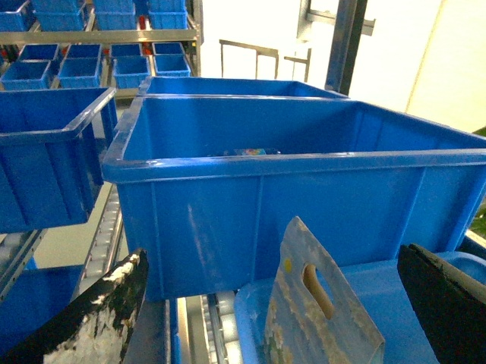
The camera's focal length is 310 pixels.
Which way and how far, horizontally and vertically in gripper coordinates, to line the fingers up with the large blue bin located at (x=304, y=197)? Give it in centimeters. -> Right 4.7 centimeters, down 9.7 centimeters.
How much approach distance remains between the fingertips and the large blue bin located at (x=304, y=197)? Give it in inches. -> 7.4 inches.
